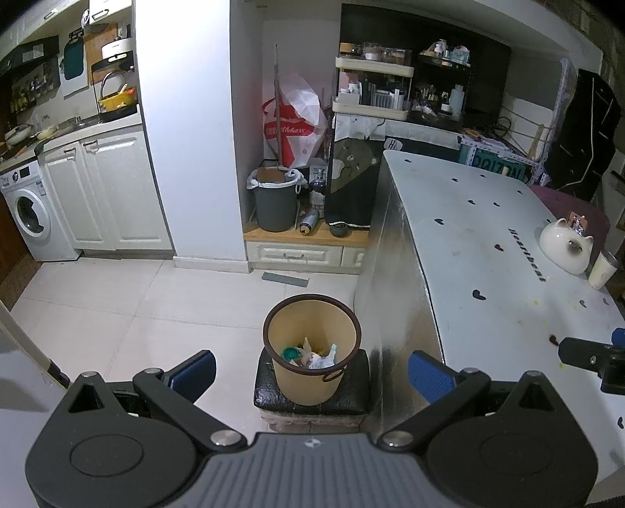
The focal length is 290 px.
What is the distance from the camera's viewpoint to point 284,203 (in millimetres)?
1333

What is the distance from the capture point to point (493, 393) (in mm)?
82

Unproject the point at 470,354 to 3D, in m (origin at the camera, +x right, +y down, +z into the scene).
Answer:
(0.252, 0.109, 0.409)

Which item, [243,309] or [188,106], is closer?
[188,106]

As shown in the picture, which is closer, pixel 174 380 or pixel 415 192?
pixel 174 380

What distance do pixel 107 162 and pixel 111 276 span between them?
0.720 meters

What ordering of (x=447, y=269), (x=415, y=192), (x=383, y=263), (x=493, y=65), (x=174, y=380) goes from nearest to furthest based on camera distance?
1. (x=174, y=380)
2. (x=447, y=269)
3. (x=415, y=192)
4. (x=383, y=263)
5. (x=493, y=65)

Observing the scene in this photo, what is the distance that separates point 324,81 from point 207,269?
3.993 ft

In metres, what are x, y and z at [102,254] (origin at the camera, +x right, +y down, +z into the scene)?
(-1.437, -0.212, 1.619)

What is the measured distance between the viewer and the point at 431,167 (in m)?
0.957

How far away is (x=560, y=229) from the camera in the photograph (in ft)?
1.856

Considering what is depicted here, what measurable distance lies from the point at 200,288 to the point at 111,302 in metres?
0.556

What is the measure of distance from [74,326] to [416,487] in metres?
1.815

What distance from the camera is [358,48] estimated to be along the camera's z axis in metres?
0.921

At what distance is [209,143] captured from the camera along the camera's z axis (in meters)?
1.076

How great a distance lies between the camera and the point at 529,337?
43.1 centimetres

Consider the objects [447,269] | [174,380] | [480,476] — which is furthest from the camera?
[447,269]

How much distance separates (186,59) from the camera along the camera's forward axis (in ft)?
2.635

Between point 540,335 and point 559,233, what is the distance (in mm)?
353

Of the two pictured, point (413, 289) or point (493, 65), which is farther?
point (493, 65)

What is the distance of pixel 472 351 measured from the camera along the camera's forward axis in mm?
413

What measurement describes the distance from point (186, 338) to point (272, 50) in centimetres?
152.5

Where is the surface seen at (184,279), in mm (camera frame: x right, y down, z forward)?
(-710, -35, 1520)
